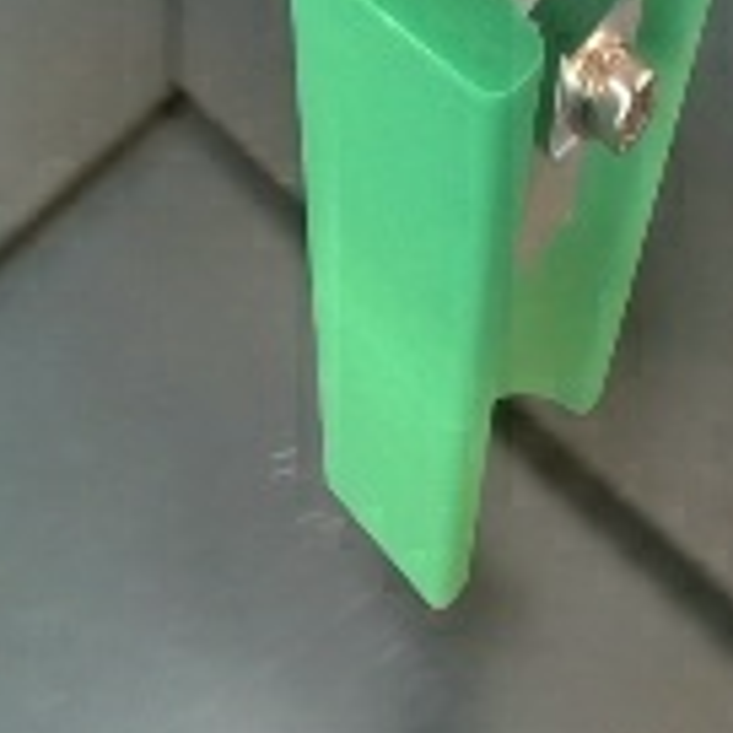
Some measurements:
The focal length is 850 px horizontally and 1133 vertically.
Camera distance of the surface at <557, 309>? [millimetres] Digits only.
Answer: 188
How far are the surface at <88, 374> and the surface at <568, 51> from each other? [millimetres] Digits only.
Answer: 189
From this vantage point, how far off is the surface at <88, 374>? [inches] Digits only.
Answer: 10.4
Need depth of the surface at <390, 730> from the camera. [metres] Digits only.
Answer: 0.215
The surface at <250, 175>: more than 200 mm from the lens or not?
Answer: yep
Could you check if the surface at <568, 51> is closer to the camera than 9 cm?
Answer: nope
